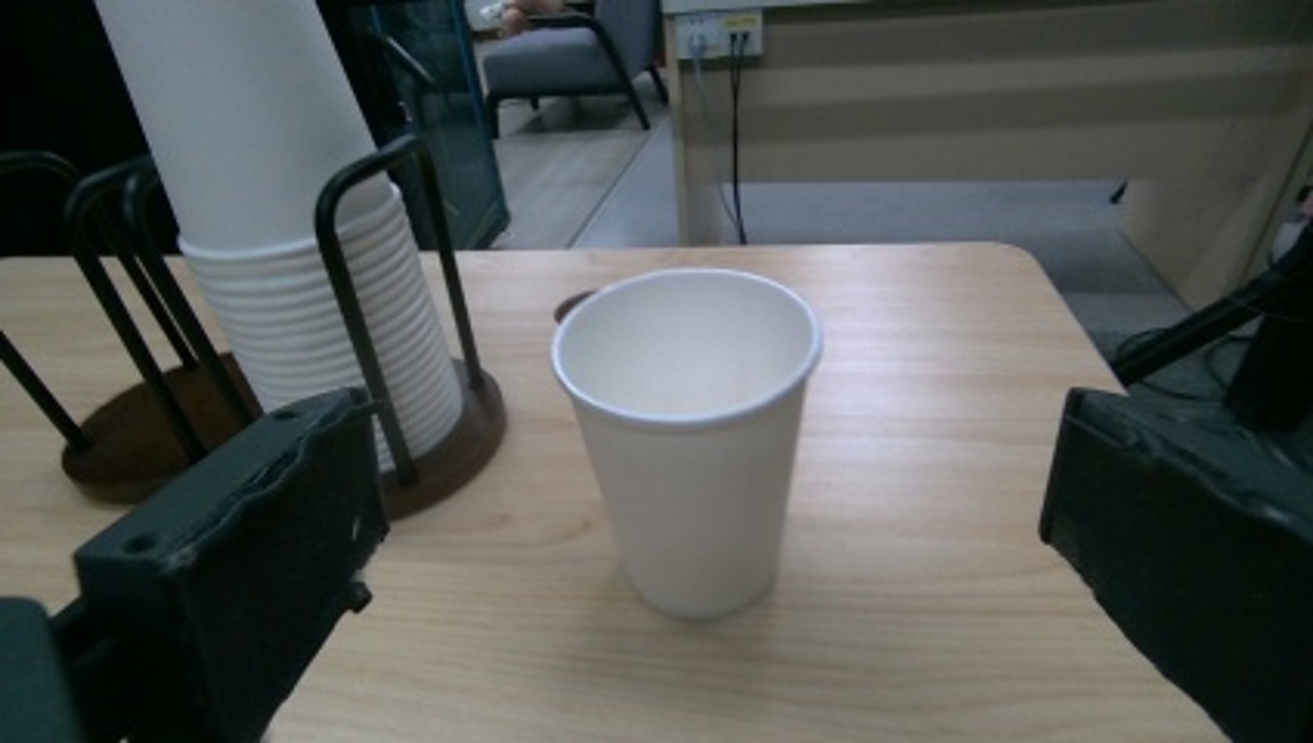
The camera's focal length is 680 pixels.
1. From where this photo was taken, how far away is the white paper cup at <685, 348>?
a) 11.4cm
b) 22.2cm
b)
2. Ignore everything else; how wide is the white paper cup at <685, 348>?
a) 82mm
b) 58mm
b)
